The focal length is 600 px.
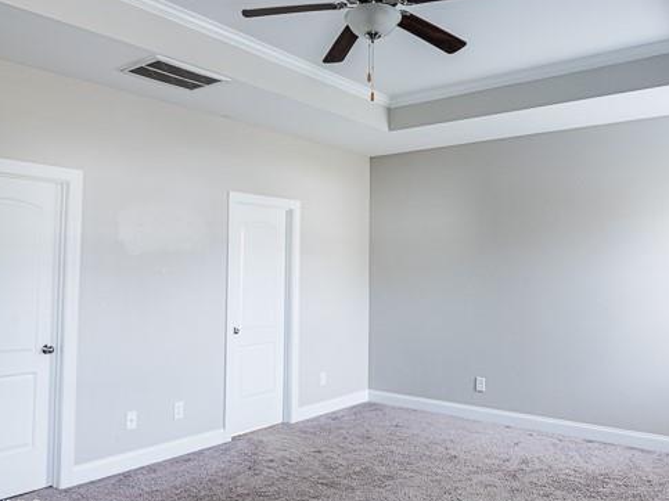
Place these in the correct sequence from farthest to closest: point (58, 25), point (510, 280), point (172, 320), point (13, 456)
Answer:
point (510, 280)
point (172, 320)
point (13, 456)
point (58, 25)

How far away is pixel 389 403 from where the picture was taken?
6047mm

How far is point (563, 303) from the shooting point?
197 inches

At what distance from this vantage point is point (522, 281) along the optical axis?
206 inches

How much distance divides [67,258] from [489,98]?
3230 millimetres

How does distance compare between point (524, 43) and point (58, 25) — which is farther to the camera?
point (524, 43)

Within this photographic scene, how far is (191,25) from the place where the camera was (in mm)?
3606

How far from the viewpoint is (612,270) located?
476 centimetres

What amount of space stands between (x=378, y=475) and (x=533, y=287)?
7.25 ft

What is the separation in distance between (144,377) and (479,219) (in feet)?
10.5

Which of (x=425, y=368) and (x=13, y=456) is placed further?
(x=425, y=368)

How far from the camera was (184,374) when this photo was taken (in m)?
4.49

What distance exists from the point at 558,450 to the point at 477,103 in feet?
9.06

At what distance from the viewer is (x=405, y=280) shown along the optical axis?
6038 millimetres

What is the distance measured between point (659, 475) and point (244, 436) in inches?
121

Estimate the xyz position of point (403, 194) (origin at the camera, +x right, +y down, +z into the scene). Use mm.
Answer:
(712, -576, 6087)

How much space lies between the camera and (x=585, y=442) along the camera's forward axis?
15.5 feet

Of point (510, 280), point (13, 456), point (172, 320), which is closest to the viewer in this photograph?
point (13, 456)

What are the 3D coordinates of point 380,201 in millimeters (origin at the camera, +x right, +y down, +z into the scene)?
(484, -519, 6273)

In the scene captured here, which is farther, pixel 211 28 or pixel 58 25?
pixel 211 28

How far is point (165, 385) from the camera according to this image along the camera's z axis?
14.3 feet

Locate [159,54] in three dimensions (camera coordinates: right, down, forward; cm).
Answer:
(-100, -112, 344)

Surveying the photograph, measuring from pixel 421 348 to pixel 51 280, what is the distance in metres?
3.42
